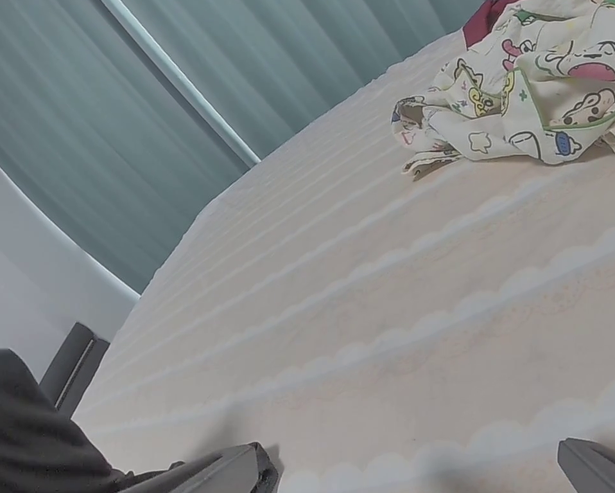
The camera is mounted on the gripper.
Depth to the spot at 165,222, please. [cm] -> 209.0 centimetres.
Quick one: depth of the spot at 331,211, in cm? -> 41.7 centimetres.
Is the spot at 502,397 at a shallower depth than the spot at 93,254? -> Yes.
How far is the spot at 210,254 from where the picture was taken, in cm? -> 77.1 centimetres.
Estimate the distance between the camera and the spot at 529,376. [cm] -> 11.6 centimetres.
